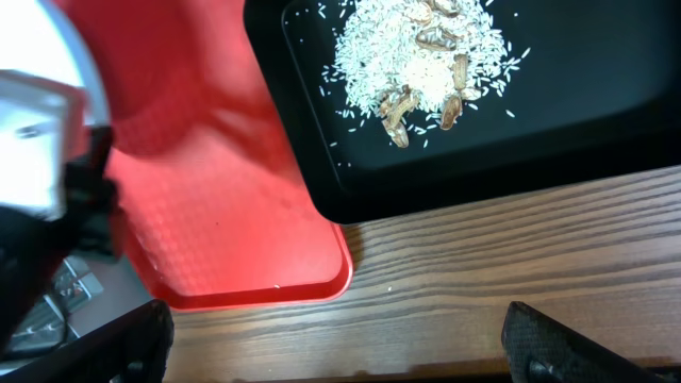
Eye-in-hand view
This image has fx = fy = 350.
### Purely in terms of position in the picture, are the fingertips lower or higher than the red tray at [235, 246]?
lower

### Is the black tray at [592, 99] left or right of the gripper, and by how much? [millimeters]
right 168

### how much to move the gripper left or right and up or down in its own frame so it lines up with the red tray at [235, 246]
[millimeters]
left 115 and down 145

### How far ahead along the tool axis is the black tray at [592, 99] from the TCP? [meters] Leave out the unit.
0.161

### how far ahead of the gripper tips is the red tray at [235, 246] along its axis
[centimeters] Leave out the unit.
25.1

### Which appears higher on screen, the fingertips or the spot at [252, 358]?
the fingertips

